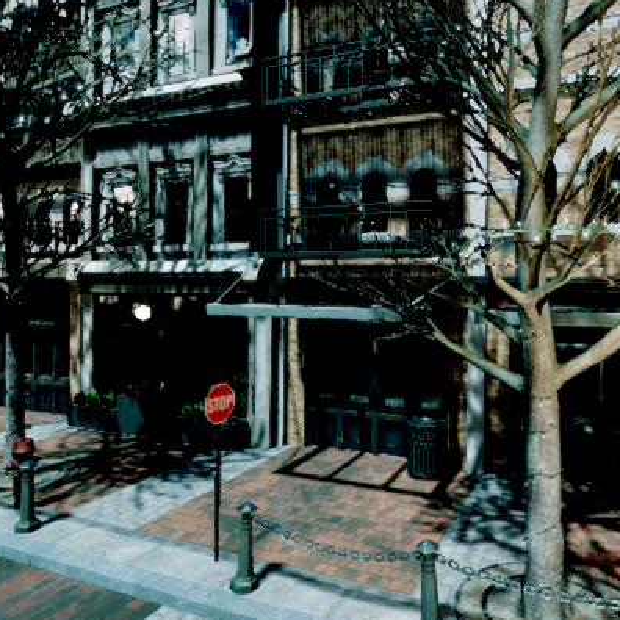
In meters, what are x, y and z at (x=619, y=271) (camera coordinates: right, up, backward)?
(4.94, 0.61, -7.33)

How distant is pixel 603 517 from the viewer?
661cm

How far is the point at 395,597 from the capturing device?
511cm

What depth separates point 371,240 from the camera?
30.7ft

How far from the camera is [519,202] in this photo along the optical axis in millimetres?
4491

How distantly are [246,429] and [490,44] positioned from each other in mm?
8398

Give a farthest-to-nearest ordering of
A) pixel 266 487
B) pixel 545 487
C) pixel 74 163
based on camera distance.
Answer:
pixel 74 163, pixel 266 487, pixel 545 487

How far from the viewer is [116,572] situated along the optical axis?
234 inches

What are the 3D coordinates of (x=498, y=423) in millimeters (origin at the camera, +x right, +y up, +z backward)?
(3297, -1956, -8349)

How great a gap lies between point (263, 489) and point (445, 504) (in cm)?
285

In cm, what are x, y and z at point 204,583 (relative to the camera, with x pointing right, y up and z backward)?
(-106, -287, -562)

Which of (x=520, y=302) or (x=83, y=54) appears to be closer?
(x=520, y=302)

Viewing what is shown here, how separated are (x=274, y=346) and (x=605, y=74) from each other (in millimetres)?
7874

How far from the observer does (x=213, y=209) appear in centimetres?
1114

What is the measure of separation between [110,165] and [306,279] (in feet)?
19.2

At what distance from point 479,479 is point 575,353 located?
2.65 meters

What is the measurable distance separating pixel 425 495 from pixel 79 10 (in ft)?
44.0

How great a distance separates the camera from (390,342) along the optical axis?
9.47 metres

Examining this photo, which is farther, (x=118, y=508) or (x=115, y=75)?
(x=115, y=75)

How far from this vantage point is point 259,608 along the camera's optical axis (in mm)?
5089

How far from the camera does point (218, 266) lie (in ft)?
34.8

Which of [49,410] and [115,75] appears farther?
[49,410]

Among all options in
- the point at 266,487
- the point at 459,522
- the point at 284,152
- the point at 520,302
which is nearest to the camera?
the point at 520,302
